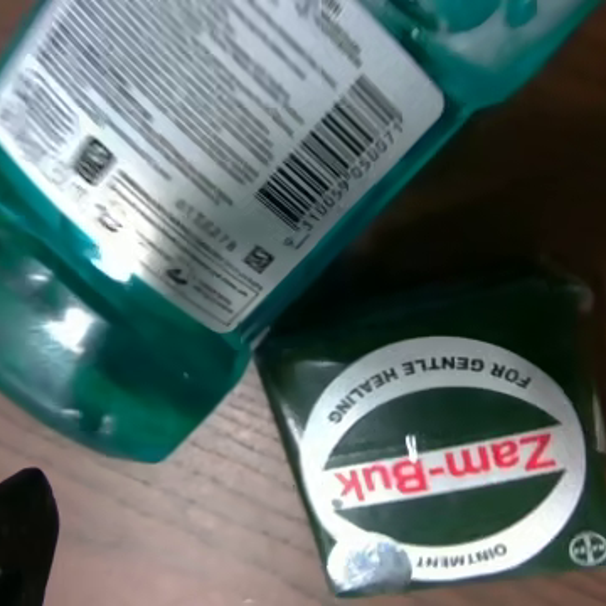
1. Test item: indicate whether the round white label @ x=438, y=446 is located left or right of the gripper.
right
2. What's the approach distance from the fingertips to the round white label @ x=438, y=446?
1.2 cm
